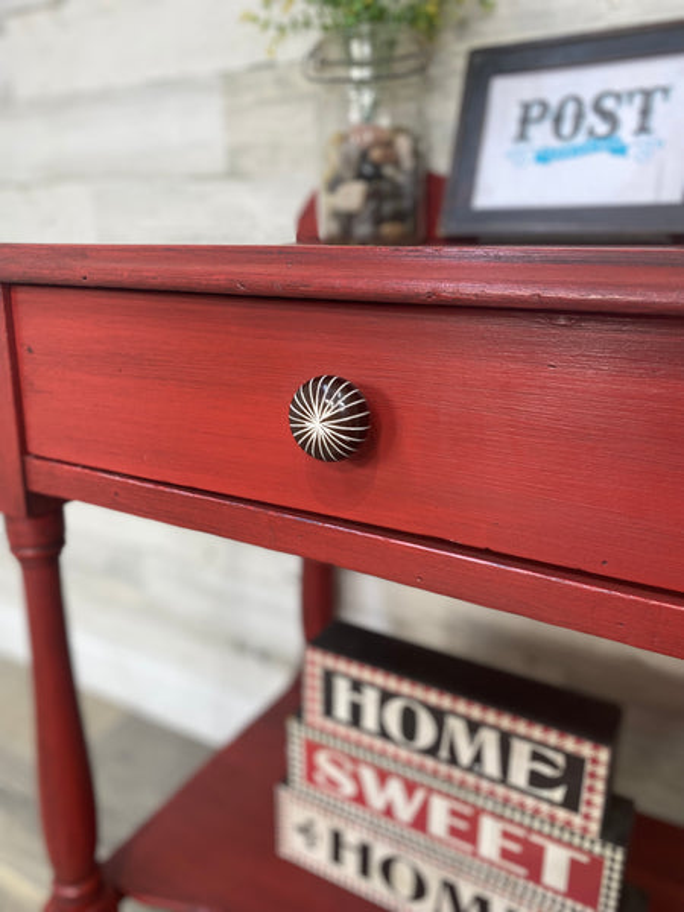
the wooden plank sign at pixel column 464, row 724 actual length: 23 cm
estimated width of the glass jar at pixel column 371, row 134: 8 cm
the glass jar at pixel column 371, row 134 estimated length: 17 cm
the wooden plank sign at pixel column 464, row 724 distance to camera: 79 cm
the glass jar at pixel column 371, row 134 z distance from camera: 85 cm
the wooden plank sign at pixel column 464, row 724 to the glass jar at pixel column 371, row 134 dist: 44 cm
